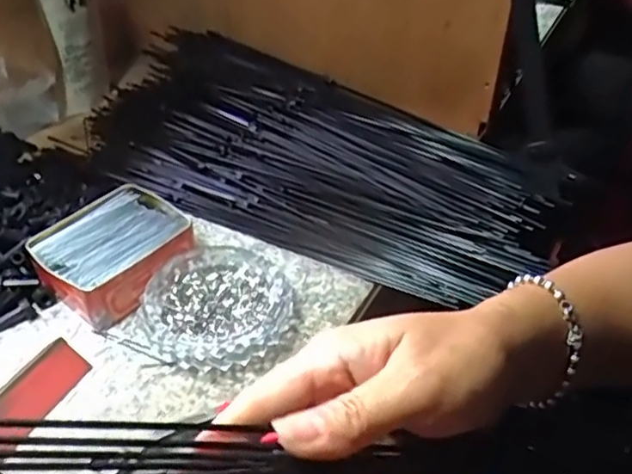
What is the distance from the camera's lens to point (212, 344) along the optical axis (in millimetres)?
494

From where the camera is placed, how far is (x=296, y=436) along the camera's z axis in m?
0.211

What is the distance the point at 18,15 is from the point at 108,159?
26.1 centimetres

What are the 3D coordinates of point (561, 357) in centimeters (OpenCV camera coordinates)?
(11.4, 5.6, 28.6)

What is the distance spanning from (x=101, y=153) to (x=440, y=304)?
18.30 inches

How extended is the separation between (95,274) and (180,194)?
175 mm

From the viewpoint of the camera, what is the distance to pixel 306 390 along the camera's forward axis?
0.231 m

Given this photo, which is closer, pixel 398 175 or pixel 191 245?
pixel 191 245

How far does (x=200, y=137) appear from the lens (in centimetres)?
76.7

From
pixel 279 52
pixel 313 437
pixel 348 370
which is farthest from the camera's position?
pixel 279 52

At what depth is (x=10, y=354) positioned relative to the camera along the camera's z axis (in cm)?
52.5

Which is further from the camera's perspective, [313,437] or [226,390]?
[226,390]

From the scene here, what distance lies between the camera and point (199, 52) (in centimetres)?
86.5

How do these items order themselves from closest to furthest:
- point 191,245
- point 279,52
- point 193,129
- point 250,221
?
point 191,245 < point 250,221 < point 193,129 < point 279,52

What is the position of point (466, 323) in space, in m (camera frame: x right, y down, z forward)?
(0.060, 0.035, 0.246)

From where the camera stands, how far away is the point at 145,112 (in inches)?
31.74

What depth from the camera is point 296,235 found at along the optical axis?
0.626 metres

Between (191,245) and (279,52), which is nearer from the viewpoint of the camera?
(191,245)

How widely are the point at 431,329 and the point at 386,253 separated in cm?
36.0

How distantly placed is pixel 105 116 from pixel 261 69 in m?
0.220

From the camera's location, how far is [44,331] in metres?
0.537

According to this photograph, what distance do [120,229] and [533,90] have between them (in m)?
0.566

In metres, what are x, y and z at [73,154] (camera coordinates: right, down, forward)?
(-0.302, -0.103, 0.768)
